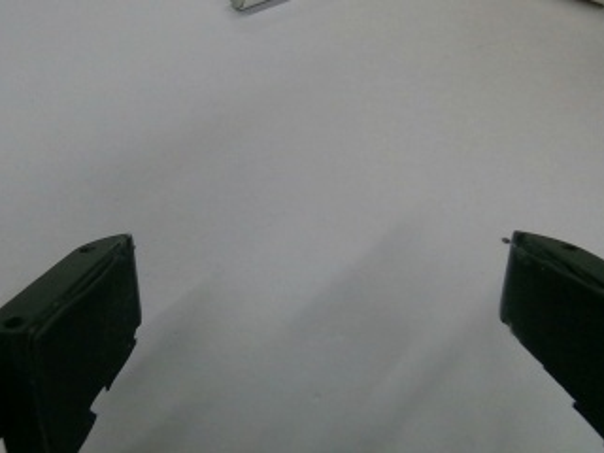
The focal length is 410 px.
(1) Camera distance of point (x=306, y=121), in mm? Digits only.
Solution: 158
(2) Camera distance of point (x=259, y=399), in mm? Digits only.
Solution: 109
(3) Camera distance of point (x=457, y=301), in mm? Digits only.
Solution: 129
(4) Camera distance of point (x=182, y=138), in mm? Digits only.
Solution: 148
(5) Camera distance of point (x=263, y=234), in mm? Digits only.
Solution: 133
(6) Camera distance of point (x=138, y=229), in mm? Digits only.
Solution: 129
